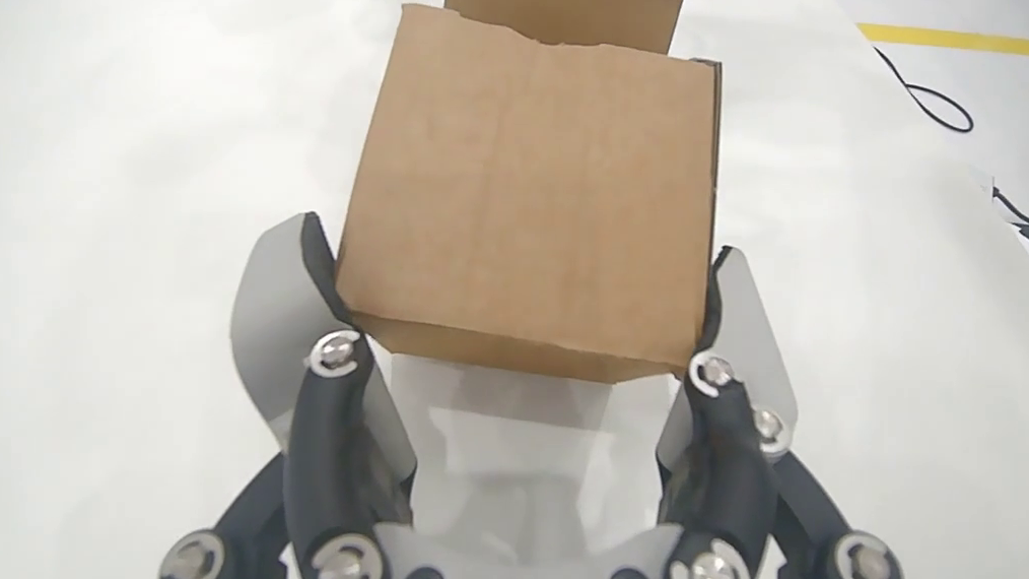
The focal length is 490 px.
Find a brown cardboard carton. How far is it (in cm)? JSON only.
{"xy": [529, 217], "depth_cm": 10.6}
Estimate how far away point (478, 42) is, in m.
0.123
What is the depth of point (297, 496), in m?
0.067
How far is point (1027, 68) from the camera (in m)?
1.470
